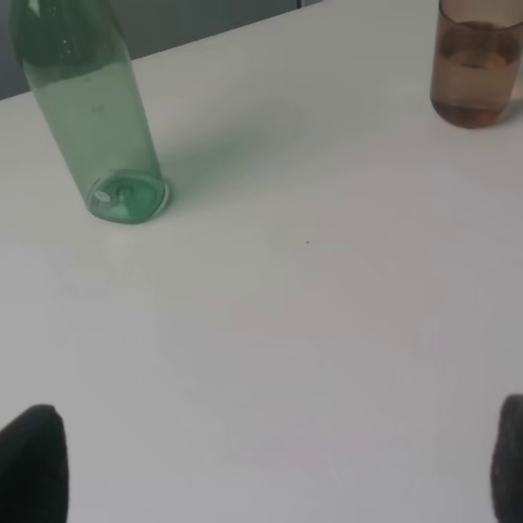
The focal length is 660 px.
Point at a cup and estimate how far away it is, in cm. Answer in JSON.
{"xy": [477, 61], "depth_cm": 47.8}
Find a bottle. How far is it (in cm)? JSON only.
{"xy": [92, 110], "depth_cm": 41.5}
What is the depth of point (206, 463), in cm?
36.7
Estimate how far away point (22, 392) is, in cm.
41.0
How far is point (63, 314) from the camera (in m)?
0.446
